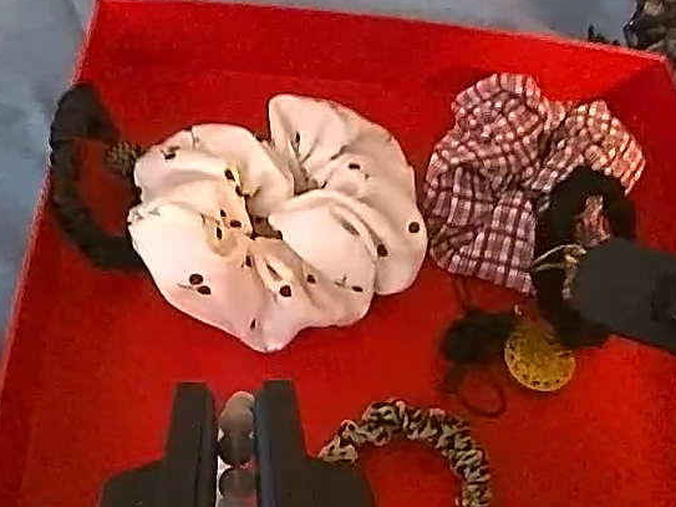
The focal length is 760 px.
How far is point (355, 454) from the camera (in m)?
0.199
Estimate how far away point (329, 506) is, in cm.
9.0
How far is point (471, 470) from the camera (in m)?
0.193
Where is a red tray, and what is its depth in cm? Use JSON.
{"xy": [674, 483], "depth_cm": 19.8}
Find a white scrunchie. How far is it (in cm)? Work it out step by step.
Pixel: (273, 242)
Endpoints: (244, 129), (315, 325)
Size in the image = sqrt((315 - 244)**2 + (325 - 129)**2) = 208 px
Real size ~ 6.5 cm
Depth = focal length * real size / size in the image = 760 * 6.5 / 208 = 23.8 cm
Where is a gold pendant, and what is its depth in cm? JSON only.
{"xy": [542, 365], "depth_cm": 22.0}
